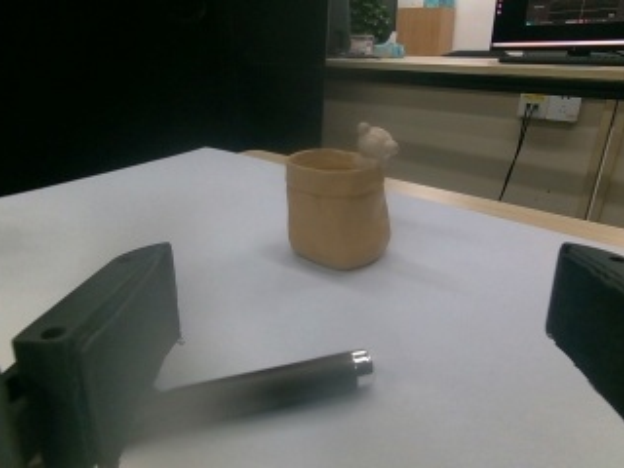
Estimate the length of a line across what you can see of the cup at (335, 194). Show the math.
True size ~ 7.6 cm
Endpoints: (286, 191), (386, 199)
Size in pixels = sqrt((386 - 286)**2 + (199 - 191)**2) = 100 px
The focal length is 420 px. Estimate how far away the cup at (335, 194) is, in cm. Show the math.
Distance from the camera = focal length * true size / size in pixels = 420 * 7.6 / 100 = 31.9 cm
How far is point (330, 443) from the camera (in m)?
0.188
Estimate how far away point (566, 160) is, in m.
1.341
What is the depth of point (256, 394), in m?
0.200
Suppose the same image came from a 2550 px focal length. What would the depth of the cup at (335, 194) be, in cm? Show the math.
Distance from the camera = focal length * true size / size in pixels = 2550 * 7.6 / 100 = 193.8 cm
